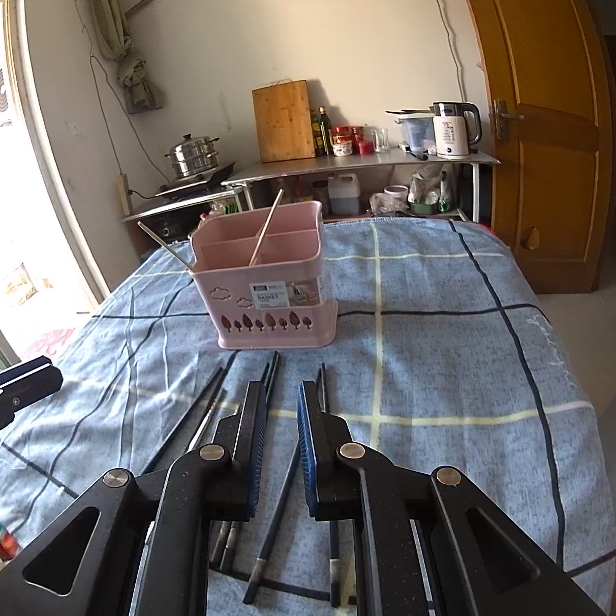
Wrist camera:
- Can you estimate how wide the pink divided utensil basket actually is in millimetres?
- 141 millimeters
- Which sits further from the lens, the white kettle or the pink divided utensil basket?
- The white kettle
